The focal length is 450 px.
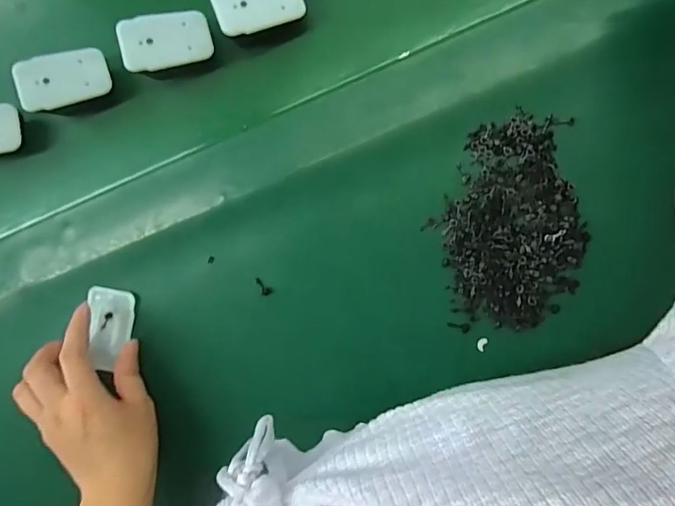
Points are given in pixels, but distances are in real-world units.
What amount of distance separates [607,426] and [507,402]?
0.171 ft

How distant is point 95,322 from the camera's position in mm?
405

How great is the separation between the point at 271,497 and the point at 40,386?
0.220m

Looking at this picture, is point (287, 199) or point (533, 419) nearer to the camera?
point (533, 419)

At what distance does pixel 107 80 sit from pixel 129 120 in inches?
1.62

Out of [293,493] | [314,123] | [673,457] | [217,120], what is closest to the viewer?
[673,457]

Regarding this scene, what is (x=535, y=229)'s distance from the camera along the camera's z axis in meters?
0.347

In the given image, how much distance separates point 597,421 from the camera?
0.650ft

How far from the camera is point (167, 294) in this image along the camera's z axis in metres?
0.401

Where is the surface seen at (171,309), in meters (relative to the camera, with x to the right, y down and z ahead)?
(-0.140, 0.045, 0.401)

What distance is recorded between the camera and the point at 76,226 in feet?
1.334

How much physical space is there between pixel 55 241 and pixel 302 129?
0.777ft

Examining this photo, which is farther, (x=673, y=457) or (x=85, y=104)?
(x=85, y=104)

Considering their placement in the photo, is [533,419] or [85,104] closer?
[533,419]

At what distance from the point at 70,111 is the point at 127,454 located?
283 mm

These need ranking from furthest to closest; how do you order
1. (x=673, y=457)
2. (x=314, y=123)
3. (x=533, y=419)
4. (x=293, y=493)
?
1. (x=314, y=123)
2. (x=293, y=493)
3. (x=533, y=419)
4. (x=673, y=457)

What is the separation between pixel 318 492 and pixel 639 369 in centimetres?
16.9

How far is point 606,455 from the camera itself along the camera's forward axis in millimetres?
183

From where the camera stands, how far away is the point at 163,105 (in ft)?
1.324

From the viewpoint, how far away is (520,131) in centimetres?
34.1

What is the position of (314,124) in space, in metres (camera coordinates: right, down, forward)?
(-0.019, -0.113, 0.380)

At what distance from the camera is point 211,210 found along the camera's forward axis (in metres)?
0.389

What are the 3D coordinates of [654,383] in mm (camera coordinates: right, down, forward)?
(142, 57, 198)
